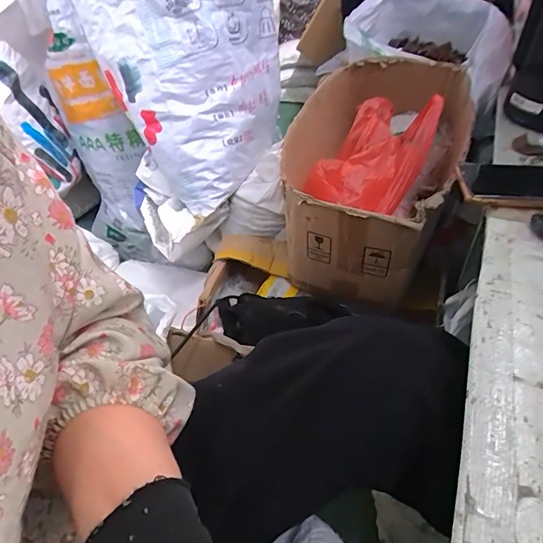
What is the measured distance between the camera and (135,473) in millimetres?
223

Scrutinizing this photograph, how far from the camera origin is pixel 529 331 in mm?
321

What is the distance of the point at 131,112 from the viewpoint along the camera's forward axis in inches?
33.99

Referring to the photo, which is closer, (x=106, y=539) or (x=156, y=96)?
(x=106, y=539)

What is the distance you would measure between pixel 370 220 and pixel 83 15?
69.8cm

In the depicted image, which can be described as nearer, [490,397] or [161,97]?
[490,397]

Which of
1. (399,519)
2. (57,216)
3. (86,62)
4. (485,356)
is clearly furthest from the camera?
(86,62)

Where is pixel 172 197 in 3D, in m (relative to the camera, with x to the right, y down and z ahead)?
(-0.224, -0.167, 0.973)

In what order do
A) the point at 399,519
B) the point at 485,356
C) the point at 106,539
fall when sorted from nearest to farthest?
1. the point at 106,539
2. the point at 485,356
3. the point at 399,519

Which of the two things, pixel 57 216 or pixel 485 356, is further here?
pixel 485 356

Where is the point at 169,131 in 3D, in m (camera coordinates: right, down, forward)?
(-0.203, -0.277, 0.852)

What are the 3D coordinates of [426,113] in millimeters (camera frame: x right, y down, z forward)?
(268, -274, 743)

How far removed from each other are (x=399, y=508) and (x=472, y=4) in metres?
1.028

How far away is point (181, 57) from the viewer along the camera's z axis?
0.812m

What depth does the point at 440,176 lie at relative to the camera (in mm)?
809

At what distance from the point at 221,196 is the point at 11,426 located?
73.5 centimetres

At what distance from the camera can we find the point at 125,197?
1121 mm

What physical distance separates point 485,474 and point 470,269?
1.276ft

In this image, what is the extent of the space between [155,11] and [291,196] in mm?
461

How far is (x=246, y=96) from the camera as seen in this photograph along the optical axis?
0.877m

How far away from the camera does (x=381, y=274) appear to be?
0.675 meters

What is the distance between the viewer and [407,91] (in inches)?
34.97

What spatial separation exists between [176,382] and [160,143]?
0.688m
